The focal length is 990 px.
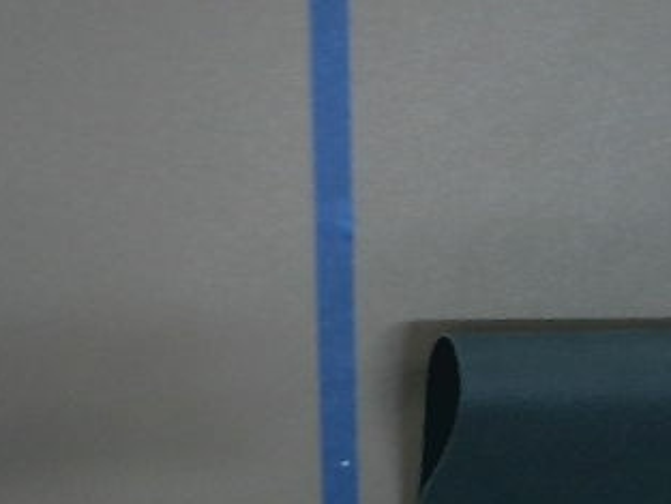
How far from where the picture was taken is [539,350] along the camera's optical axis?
267 millimetres

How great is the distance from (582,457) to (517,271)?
0.176 feet

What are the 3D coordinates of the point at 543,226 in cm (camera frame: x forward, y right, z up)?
(27.4, 5.7, 0.7)

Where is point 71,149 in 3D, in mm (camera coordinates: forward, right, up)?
(232, -63, 24)

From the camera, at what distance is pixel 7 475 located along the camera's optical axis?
243mm

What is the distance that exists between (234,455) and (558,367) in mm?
88

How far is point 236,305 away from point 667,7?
143mm

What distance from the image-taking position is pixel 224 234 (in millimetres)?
247

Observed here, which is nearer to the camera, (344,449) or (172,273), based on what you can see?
(172,273)

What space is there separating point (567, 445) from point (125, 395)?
0.389 feet

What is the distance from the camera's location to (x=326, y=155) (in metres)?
0.25

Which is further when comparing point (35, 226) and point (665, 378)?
point (665, 378)

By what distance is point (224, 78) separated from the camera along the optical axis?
0.24 metres

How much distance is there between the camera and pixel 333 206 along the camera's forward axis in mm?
254

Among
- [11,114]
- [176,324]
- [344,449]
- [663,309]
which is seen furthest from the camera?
[663,309]

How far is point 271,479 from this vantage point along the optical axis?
264mm

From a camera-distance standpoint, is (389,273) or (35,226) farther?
(389,273)

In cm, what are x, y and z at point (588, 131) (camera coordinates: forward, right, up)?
(27.2, 6.9, 3.3)

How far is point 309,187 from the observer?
0.25 meters

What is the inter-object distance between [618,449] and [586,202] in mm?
68

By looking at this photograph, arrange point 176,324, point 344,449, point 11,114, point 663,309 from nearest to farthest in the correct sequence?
point 11,114, point 176,324, point 344,449, point 663,309

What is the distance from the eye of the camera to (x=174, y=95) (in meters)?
0.24
